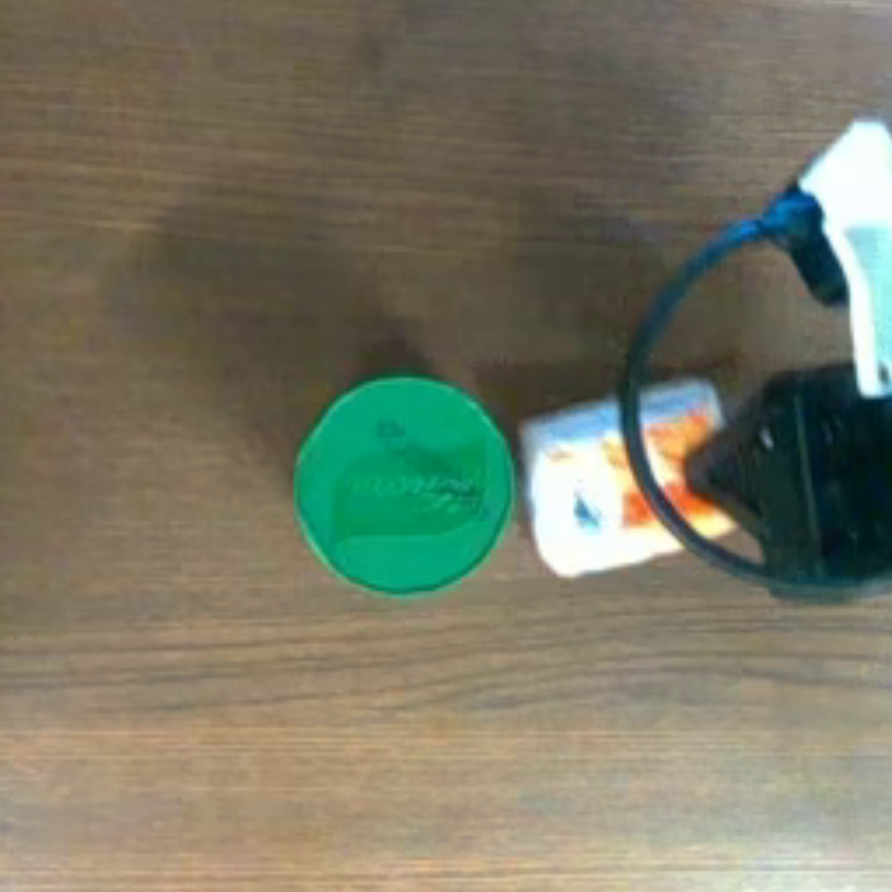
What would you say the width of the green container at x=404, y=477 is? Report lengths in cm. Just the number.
6.5
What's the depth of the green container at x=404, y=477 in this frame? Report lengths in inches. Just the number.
13.4
